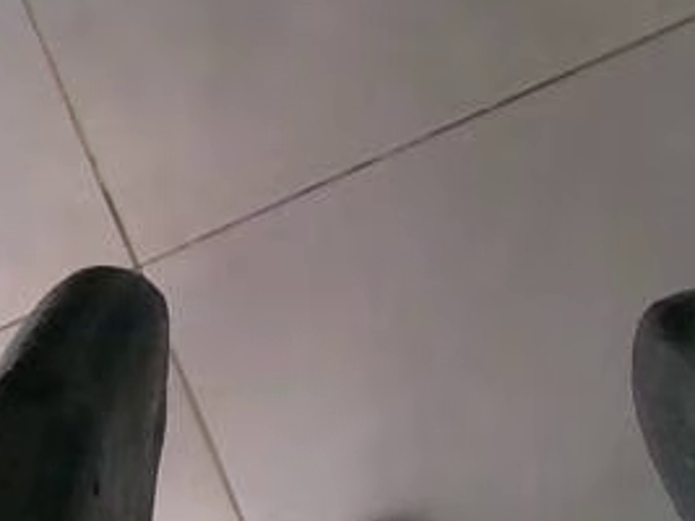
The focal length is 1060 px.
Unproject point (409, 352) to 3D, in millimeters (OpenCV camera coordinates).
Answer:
(36, 54, 615)

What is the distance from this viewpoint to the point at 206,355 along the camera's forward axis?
62.4cm

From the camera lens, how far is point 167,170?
2.057ft

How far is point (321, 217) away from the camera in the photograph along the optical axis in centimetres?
62.0

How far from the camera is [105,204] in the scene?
0.63 meters

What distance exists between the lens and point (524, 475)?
60.9cm

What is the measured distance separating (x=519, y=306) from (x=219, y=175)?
0.19 meters

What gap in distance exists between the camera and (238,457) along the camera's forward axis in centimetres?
62.2

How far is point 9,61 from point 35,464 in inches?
24.25

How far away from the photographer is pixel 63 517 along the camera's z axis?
0.06 meters

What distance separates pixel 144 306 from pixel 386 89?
1.739ft

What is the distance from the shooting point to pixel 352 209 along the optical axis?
0.62 metres

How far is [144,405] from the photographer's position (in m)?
0.09

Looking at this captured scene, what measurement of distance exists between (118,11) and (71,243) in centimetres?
14.4

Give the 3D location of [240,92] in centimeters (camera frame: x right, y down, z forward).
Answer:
(-6.5, -10.0, 62.4)

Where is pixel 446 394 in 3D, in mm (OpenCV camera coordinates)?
(57, 78, 613)

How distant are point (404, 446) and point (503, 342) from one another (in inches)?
3.30

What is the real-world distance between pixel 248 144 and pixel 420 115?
103 mm
